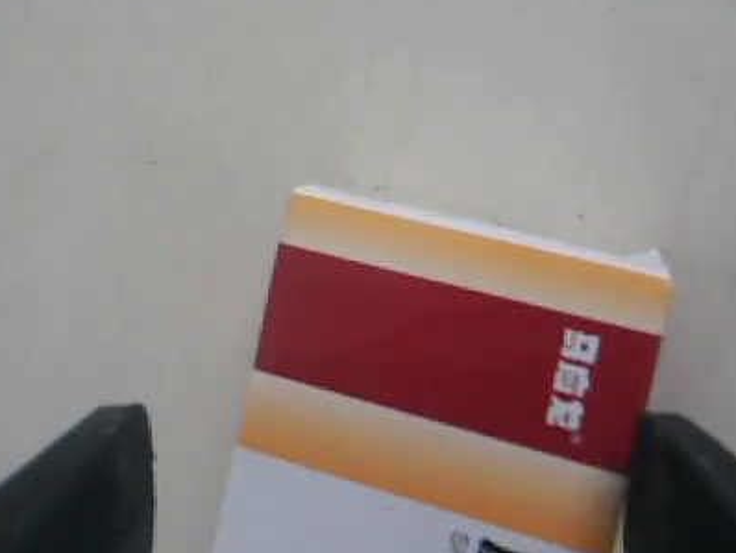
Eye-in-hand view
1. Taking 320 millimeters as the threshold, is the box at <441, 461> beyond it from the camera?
No
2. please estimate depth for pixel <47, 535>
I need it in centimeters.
About 8.9 centimeters from the camera.
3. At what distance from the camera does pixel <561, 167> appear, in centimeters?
About 16.2 centimeters.
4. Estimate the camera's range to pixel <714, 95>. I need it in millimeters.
155 millimeters, roughly.
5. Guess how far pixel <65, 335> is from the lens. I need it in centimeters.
Somewhere near 19.4 centimeters.
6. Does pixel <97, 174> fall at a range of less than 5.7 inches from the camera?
No
